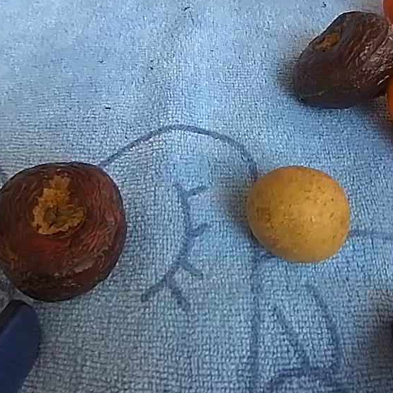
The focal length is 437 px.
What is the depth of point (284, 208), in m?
0.108
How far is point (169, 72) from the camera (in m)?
0.163
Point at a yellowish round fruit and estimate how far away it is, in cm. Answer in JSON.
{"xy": [299, 212], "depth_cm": 10.7}
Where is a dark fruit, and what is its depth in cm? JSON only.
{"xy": [347, 59], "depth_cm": 13.4}
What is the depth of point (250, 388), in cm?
9.6
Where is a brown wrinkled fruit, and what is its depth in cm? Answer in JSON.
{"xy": [57, 230], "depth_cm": 10.4}
